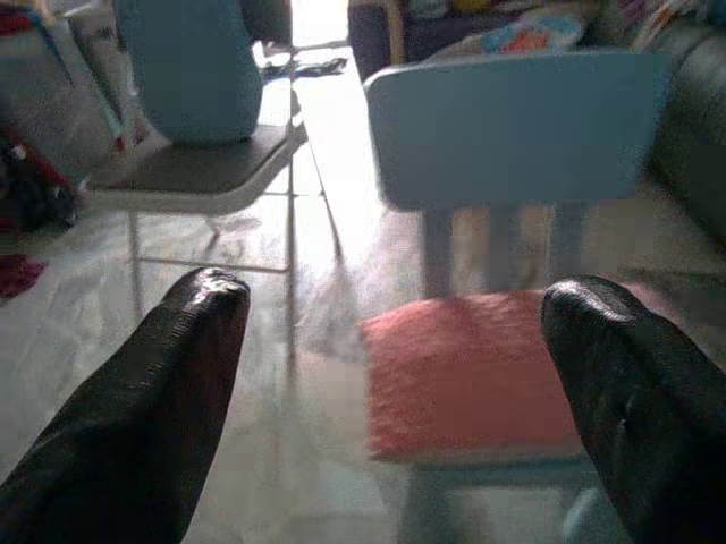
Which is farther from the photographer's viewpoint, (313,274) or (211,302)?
(313,274)

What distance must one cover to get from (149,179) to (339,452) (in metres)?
0.639

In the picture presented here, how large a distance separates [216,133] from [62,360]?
2.161ft

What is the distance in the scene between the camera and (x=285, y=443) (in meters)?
0.882

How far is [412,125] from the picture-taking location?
1.837 feet

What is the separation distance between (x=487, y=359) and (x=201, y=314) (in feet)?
1.641

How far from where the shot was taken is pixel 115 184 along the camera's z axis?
0.895 m

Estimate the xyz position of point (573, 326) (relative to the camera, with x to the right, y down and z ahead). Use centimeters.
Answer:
(4.1, 1.1, 9.2)

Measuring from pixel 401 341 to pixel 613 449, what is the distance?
50.1 cm

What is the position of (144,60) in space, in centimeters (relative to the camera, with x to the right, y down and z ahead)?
(-45.2, -42.3, 92.5)

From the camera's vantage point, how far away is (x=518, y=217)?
2.045ft

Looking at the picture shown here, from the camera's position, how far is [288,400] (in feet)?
3.112

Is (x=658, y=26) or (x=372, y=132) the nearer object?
(x=372, y=132)

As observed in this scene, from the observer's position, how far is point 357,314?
3.661 ft

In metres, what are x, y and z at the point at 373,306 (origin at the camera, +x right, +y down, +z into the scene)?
(0.013, 0.089, 1.131)

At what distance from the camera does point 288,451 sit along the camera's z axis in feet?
2.856

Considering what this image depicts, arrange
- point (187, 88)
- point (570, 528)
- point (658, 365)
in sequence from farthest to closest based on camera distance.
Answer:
point (187, 88), point (570, 528), point (658, 365)

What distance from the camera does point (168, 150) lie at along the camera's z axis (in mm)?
990

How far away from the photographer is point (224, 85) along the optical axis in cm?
92.3

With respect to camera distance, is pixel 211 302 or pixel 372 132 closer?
pixel 211 302

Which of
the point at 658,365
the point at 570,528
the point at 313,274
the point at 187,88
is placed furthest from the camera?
the point at 313,274

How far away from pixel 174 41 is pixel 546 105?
0.732m

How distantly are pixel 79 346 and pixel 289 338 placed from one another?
52.7cm
